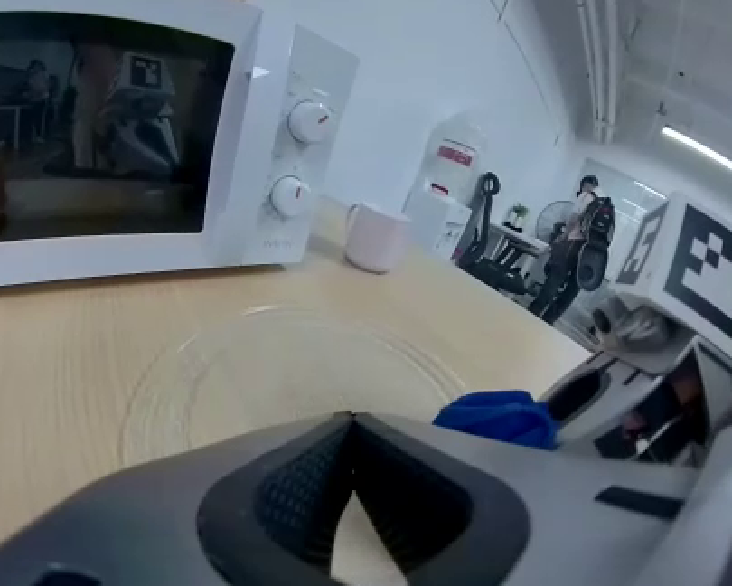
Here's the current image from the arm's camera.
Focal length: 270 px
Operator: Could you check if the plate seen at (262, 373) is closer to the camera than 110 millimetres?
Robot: no
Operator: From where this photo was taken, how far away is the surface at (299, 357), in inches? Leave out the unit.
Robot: 8.7
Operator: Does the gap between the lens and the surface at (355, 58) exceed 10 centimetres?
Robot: yes
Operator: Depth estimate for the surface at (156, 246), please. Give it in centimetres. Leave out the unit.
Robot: 20.5
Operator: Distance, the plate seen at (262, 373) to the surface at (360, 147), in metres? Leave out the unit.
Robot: 1.240
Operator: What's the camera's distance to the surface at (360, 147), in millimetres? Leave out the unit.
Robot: 1182
